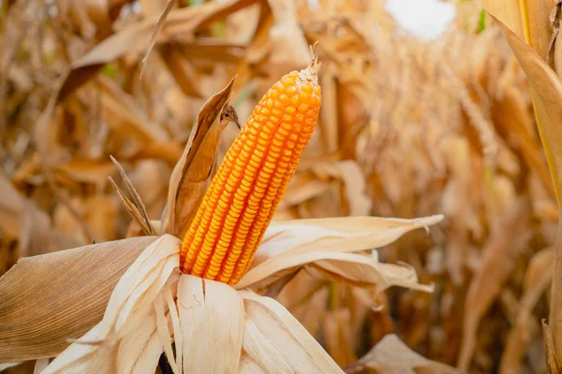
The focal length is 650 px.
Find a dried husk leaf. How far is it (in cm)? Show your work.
Position in the image: (332, 251)
Edge pixels: (254, 258), (441, 219)
Span in the image = sqrt((441 - 254)**2 + (258 - 219)**2) = 191 px
Real span ~ 14.6 cm
Depth = focal length * real span / span in the image = 650 * 14.6 / 191 = 49.7 cm
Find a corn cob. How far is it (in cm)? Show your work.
Position in the image: (253, 179)
Edge pixels: (202, 275), (315, 58)
Span in the image = sqrt((315 - 202)**2 + (275 - 58)**2) = 245 px
Real span ~ 15.8 cm
Depth = focal length * real span / span in the image = 650 * 15.8 / 245 = 41.9 cm
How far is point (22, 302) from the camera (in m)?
0.41
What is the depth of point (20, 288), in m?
0.41
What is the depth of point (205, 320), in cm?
41.4
